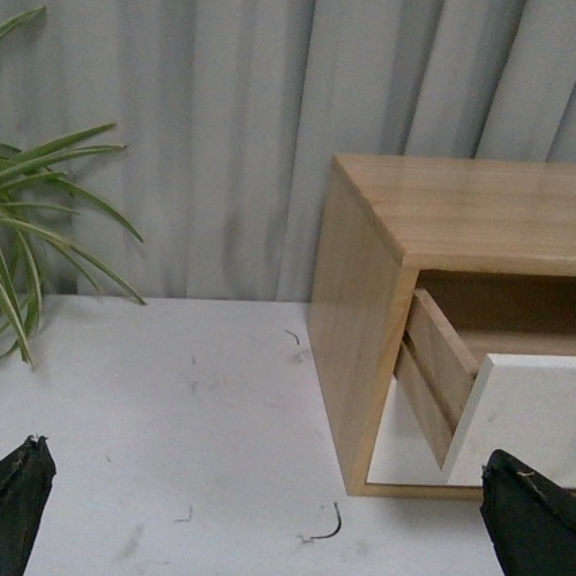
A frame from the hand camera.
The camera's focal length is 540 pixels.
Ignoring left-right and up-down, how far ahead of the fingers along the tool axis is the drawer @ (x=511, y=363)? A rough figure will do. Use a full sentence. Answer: The remaining forward travel before the fingers are even with the drawer @ (x=511, y=363) is 12 centimetres.
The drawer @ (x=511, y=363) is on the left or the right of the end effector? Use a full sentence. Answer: To bring the tool in line with the drawer @ (x=511, y=363), nudge it right.
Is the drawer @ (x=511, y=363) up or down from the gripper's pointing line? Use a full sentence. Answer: For pointing at the drawer @ (x=511, y=363), the required vertical shift in gripper coordinates is down.
